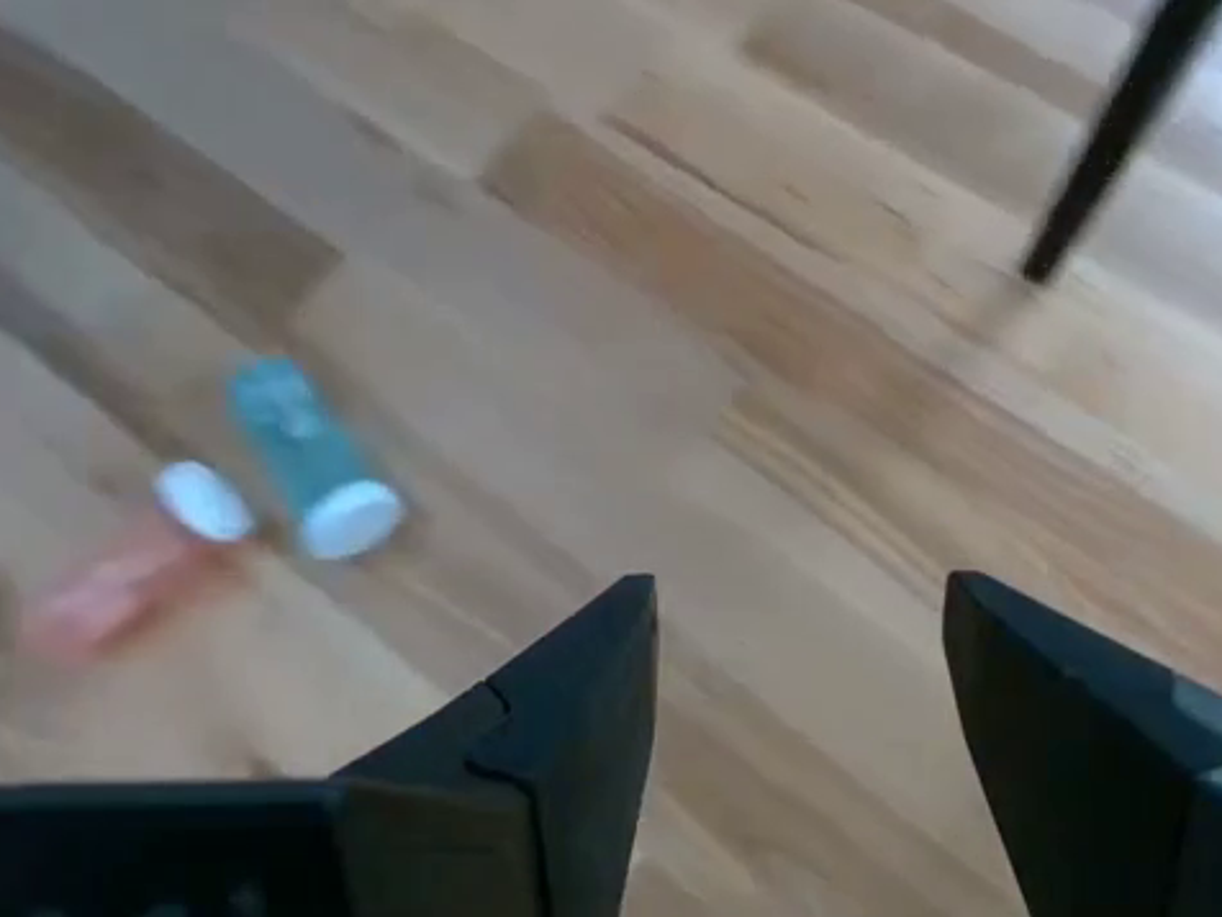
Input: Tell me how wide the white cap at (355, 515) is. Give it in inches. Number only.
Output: 1.1
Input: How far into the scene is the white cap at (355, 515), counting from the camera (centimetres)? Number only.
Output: 23.3
